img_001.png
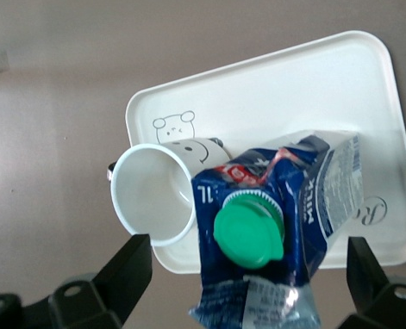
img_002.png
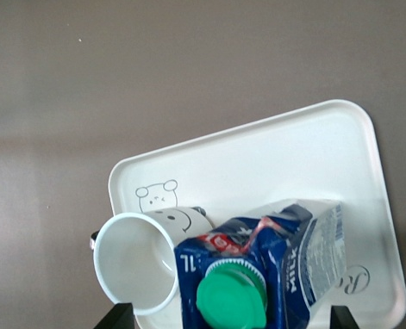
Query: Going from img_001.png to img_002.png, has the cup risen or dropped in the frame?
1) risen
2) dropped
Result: 2)
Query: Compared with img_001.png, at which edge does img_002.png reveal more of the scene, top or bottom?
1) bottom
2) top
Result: 2)
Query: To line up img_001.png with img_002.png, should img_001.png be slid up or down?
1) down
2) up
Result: 1)
